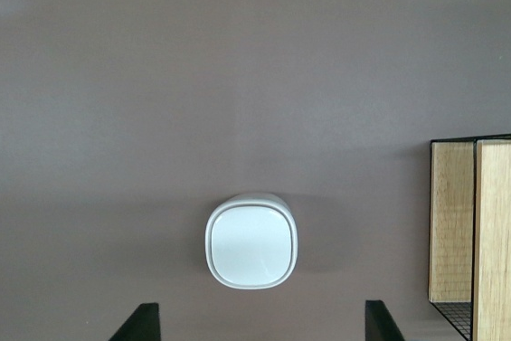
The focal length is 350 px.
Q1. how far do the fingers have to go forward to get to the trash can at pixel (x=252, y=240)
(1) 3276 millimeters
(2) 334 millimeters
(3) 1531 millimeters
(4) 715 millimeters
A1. (2) 334 millimeters

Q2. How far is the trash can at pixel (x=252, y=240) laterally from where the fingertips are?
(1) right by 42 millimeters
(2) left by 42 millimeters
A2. (2) left by 42 millimeters

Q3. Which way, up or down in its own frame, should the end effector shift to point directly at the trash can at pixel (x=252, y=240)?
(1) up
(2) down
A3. (2) down

